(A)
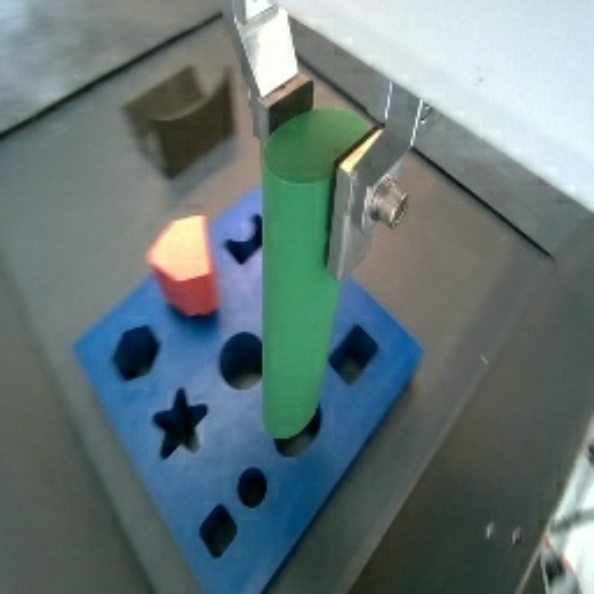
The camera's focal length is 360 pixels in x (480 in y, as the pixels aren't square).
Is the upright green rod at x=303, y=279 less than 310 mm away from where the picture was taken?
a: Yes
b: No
a
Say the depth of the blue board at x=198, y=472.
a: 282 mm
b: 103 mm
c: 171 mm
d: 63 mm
a
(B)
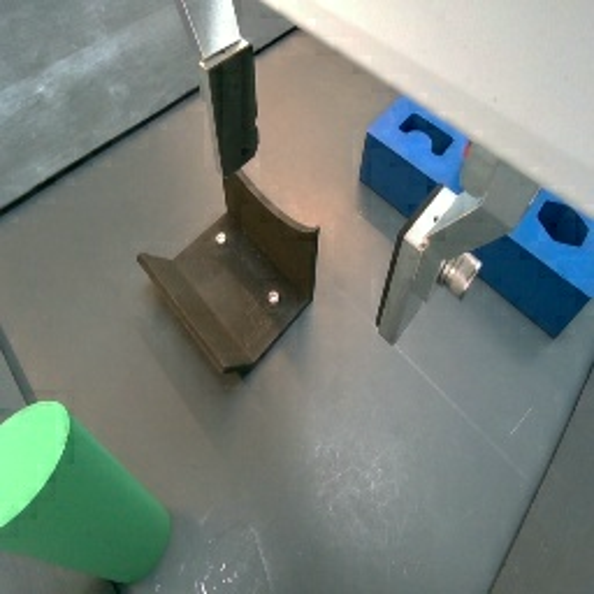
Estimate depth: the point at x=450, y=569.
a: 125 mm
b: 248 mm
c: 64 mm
b
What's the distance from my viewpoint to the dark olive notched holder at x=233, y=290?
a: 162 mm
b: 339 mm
b
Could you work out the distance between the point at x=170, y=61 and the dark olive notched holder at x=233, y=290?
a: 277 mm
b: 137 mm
a
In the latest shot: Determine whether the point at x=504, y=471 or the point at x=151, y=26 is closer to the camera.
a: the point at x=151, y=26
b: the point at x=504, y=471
b
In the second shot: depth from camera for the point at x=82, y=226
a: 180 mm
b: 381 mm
b
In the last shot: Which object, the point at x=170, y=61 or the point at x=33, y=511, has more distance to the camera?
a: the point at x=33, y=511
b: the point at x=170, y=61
b
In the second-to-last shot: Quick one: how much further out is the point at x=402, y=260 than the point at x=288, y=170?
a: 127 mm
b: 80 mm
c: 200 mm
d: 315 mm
d
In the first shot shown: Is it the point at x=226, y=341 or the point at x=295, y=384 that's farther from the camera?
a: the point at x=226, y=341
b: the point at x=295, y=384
a
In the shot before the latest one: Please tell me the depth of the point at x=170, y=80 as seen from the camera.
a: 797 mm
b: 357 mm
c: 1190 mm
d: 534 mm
d
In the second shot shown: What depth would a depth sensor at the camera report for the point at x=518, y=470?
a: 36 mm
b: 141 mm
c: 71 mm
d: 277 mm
d
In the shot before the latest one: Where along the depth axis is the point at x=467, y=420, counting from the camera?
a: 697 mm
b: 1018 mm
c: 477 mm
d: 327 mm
d
